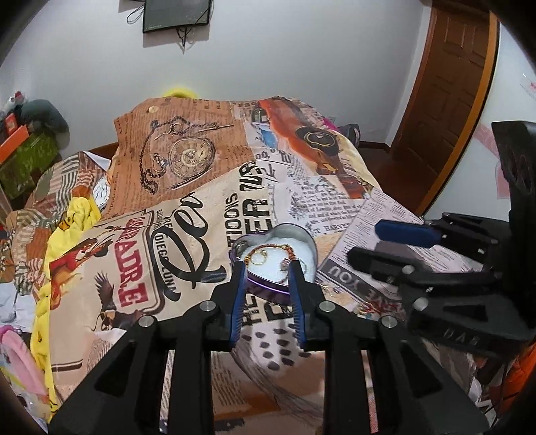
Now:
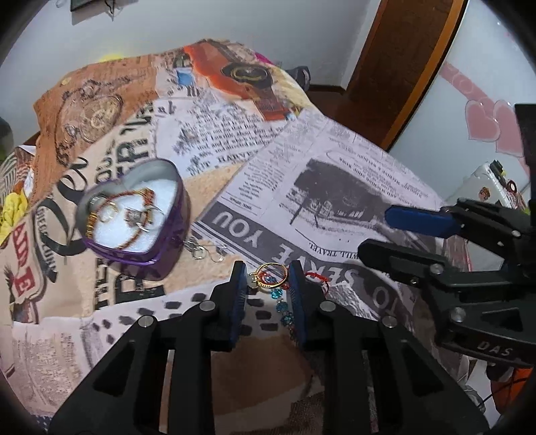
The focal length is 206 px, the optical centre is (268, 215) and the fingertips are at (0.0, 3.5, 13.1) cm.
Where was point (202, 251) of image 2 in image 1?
[323, 290]
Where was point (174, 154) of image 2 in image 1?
[291, 218]
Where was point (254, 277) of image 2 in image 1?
[358, 307]
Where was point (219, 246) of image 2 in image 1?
[335, 287]
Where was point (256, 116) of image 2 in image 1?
[344, 194]
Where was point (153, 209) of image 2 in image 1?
[299, 261]
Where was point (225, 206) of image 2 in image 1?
[335, 263]
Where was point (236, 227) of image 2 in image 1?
[343, 276]
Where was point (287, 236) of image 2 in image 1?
[372, 283]
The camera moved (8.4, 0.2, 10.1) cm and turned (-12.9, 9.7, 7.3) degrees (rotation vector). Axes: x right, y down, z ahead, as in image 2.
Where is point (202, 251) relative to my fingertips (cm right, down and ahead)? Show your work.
Same point in image 1: (323, 290)
Lens distortion: too large to triangulate
Depth: about 14.9 cm
Right of the camera: about -5.0 cm
Down from the camera: about 2.8 cm
Offset = (right, down, depth) - fingertips = (-5.0, 2.8, 14.9) - (0.0, 3.5, 13.1) = (-5.0, -0.7, 1.8) cm
Between the fingers? no
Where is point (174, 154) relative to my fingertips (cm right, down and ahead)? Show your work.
Same point in image 1: (291, 218)
Lens distortion: too large to triangulate
Depth: about 20.7 cm
Right of the camera: about -10.5 cm
Down from the camera: about -6.9 cm
Offset = (right, down, depth) - fingertips = (-10.5, -6.9, 20.7) - (0.0, 3.5, 13.1) = (-10.5, -10.4, 7.6) cm
Between the fingers? no
